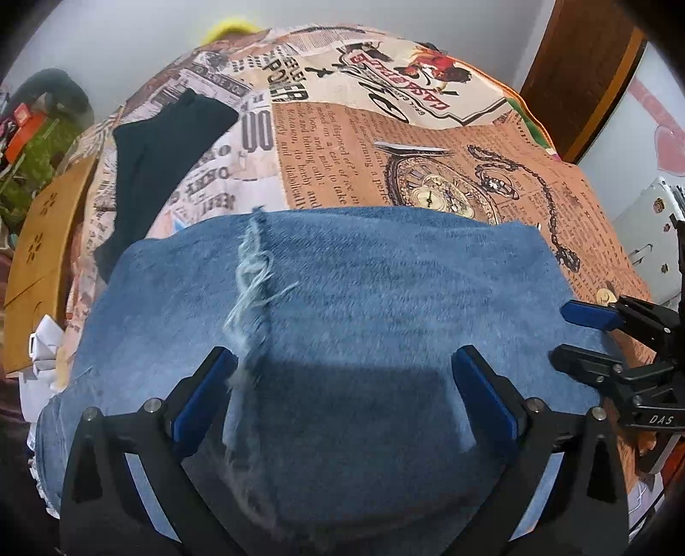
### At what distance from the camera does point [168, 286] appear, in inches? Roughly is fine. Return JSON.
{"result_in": 5}

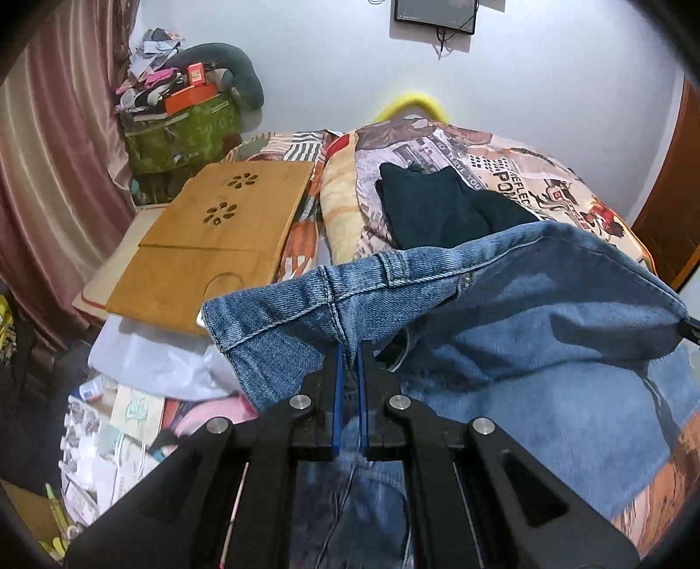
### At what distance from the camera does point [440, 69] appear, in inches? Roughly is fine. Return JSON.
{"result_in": 40}

